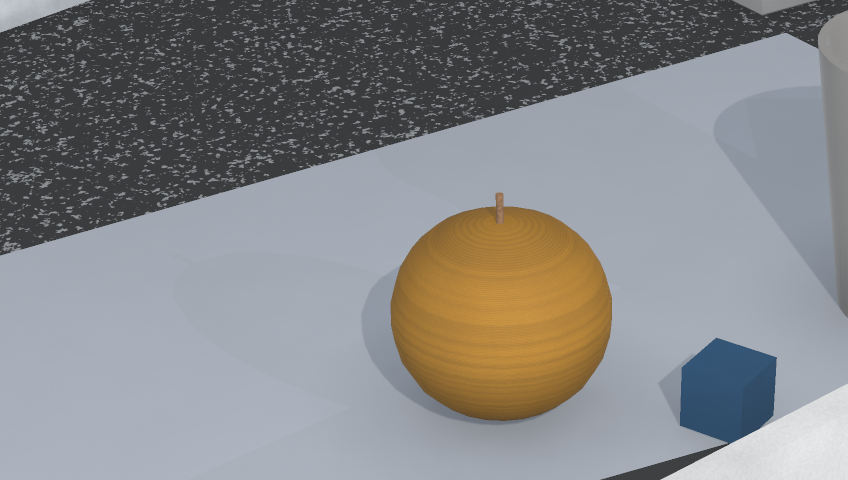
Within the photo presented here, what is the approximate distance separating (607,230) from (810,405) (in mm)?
334

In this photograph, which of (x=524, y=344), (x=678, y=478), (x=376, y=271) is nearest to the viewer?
(x=678, y=478)

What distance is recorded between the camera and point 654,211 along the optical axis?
0.825 m

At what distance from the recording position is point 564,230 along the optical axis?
2.239 ft

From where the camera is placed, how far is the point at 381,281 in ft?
2.566

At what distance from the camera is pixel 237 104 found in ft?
10.165

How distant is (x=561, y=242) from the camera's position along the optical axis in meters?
0.674

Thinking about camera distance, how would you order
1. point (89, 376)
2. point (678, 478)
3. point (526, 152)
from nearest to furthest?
1. point (678, 478)
2. point (89, 376)
3. point (526, 152)

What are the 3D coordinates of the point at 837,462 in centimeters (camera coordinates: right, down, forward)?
(9.4, 5.1, 48.2)

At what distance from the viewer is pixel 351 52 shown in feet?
10.680

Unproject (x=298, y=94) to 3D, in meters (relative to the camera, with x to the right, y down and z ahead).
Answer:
(-0.185, -0.215, 3.123)

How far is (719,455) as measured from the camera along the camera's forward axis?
18.27 inches

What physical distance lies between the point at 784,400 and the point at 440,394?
0.117m

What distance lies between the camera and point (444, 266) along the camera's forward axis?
667 millimetres

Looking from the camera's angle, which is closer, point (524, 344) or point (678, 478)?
point (678, 478)

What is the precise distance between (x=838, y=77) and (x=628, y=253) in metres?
0.129

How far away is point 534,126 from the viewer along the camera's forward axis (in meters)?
0.896

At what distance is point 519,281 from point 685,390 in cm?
6.9

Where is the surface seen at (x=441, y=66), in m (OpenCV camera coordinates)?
(0.026, -0.262, 3.198)

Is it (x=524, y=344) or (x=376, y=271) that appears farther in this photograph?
(x=376, y=271)

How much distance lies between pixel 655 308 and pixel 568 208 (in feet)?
0.274

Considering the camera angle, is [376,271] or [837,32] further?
[376,271]

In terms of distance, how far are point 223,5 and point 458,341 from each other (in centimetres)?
283.0
